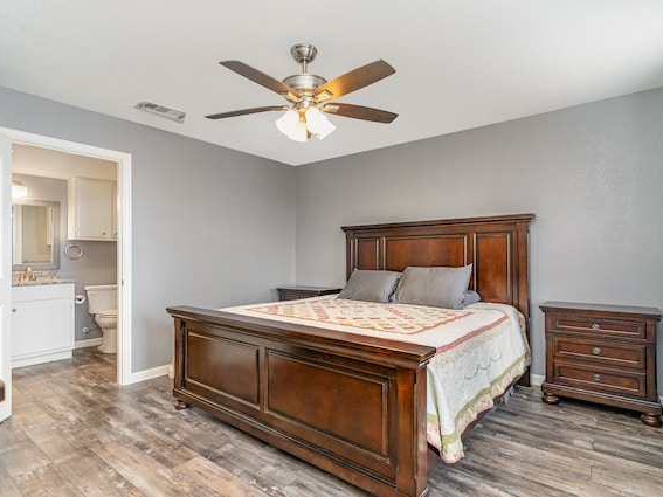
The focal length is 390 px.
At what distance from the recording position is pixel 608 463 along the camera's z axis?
2.22 meters

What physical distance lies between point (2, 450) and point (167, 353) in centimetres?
164

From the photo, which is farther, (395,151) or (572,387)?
(395,151)

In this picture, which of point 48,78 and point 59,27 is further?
point 48,78

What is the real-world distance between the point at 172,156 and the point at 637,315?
440cm

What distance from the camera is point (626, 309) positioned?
2961mm

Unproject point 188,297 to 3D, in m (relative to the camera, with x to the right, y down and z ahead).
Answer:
(-1.56, 0.54, 4.30)

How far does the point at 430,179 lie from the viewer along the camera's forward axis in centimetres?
429

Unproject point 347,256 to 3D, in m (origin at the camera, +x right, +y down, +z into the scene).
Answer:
(0.21, 0.10, 4.86)

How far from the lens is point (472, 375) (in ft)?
7.53

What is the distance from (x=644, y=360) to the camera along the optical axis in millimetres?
2749

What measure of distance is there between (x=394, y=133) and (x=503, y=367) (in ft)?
8.40

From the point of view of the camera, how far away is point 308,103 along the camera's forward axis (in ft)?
7.58

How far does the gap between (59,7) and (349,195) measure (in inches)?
135

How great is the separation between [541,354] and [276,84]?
3.23 meters

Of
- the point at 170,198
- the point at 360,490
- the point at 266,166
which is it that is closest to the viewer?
the point at 360,490

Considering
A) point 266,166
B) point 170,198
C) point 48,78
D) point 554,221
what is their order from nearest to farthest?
1. point 48,78
2. point 554,221
3. point 170,198
4. point 266,166

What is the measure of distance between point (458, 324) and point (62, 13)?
9.78ft

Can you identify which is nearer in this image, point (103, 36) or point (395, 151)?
point (103, 36)

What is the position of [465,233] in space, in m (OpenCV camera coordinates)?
(1.37, -0.15, 3.89)

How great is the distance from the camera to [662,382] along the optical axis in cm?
298

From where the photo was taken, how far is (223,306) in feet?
15.3

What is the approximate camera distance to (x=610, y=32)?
7.39 ft
